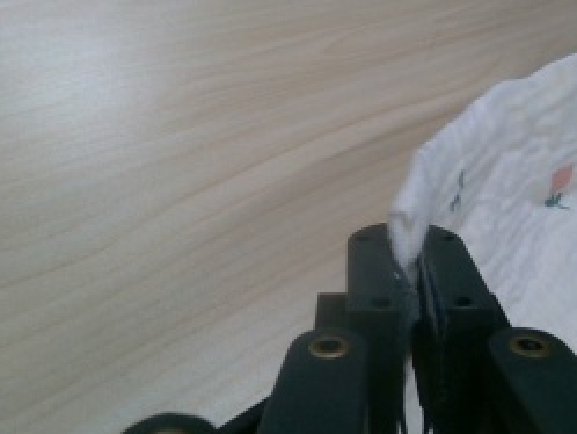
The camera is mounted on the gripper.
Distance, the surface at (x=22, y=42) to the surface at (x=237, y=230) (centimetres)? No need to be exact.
about 13 centimetres
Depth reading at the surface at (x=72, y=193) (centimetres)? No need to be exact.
about 18 centimetres
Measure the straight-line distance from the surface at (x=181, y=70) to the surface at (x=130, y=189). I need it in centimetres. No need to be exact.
about 7 centimetres
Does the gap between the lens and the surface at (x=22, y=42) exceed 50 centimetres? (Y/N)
N
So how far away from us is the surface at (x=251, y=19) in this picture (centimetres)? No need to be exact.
about 28 centimetres
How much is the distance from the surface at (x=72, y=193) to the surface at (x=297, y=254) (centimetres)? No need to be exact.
about 8 centimetres
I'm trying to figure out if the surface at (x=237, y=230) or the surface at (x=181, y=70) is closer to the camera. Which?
the surface at (x=237, y=230)
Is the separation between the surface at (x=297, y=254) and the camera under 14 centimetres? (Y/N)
N
